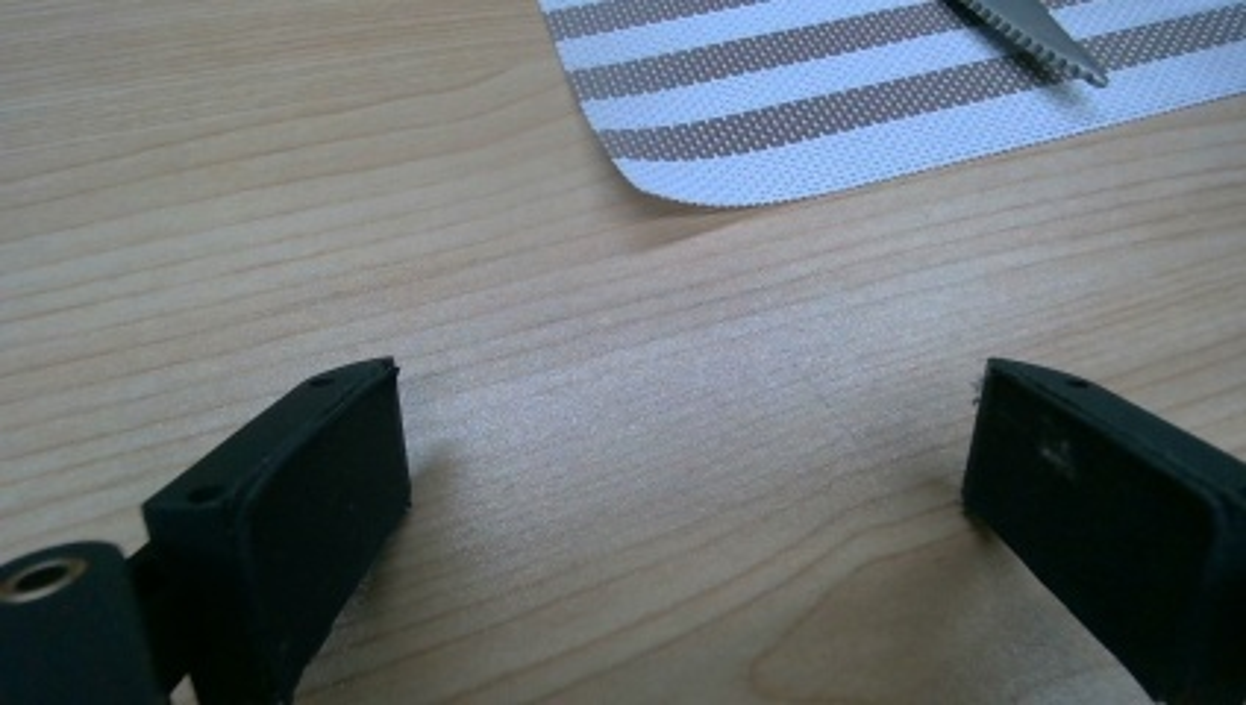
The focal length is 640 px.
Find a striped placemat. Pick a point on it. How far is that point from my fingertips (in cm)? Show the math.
Where the fingertips would meet: at (682, 390), depth ≈ 11.2 cm
Striped placemat: at (762, 101), depth ≈ 13.7 cm
Ahead = object depth − fingertip depth = 13.7 − 11.2 = 2.5 cm
Right of the fingertips ≈ 2.0 cm
Down from the fingertips ≈ -6.1 cm
Total distance = √(ahead² + right² + down²) = √(2.5² + 2.0² + (-6.1)²) = 6.9 cm
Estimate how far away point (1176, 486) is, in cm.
5.7
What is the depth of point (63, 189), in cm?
12.4
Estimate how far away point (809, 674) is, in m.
0.09
